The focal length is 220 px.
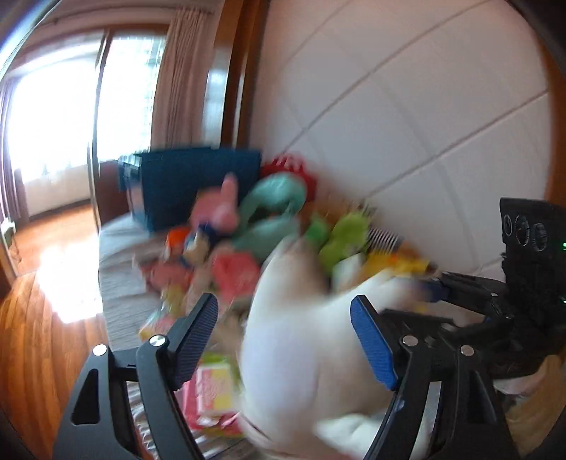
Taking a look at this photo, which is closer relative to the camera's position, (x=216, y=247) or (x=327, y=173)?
(x=216, y=247)

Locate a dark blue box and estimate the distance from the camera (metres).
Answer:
[191, 184], 0.724 metres

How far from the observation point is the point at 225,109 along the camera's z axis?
1114mm

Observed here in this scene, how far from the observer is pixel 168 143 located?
165.2 centimetres

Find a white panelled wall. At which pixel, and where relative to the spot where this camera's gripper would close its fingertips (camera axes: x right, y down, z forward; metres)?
(407, 124), offset (0.448, -0.451, 0.475)

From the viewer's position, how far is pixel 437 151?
55.9 cm

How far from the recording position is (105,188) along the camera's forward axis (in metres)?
1.466

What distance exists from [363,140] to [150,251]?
2.884 ft

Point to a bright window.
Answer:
(53, 116)

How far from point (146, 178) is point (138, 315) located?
16.59 inches

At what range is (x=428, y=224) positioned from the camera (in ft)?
2.135

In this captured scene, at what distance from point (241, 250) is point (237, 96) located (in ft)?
3.483

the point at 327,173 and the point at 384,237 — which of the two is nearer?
the point at 384,237

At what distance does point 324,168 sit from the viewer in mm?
918

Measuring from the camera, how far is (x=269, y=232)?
483mm

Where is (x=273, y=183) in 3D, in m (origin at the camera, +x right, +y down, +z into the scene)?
(-0.023, -0.153, 0.577)

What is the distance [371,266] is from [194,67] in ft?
7.288

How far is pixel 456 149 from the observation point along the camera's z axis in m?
0.504

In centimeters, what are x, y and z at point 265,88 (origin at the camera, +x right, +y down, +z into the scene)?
(-10.0, -86.7, 102.7)

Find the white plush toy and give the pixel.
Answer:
[304,340]

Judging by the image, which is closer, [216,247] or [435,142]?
[216,247]
